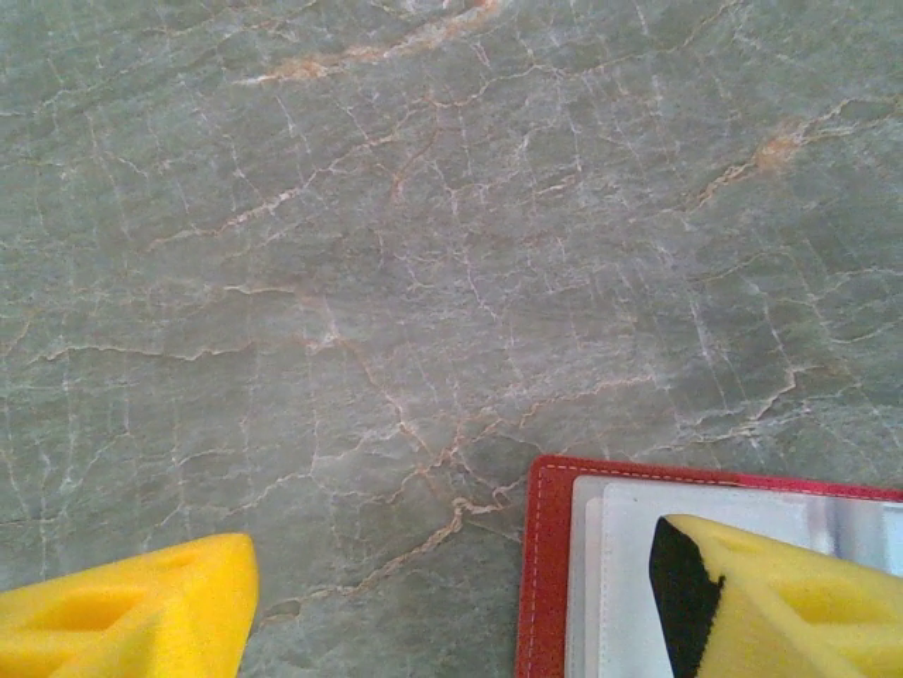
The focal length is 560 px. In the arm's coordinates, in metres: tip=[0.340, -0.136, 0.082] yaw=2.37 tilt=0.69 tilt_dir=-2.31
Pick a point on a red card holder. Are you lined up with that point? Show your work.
Red card holder: pixel (553, 473)
Spot straight below the gripper: (462, 516)
Gap right in the picture ≈ 0.026 m
Gap up in the picture ≈ 0.012 m
Picture right, in the arm's axes = (cos(yaw), sin(yaw)) = (cos(2.37), sin(2.37)) = (-0.717, 0.697)
Picture up, in the arm's axes = (-sin(yaw), cos(yaw)) = (-0.697, -0.717)
Move = gap right * picture right + gap up * picture up = 0.026 * (-0.717, 0.697) + 0.012 * (-0.697, -0.717) = (-0.027, 0.010) m
Goal = tip + move = (0.340, -0.136) + (-0.027, 0.010) = (0.313, -0.126) m
Distance to move = sqrt((-0.027)^2 + 0.010^2) = 0.029 m
Lined up (within 0.02 m)? 0.029 >= 0.02, so no
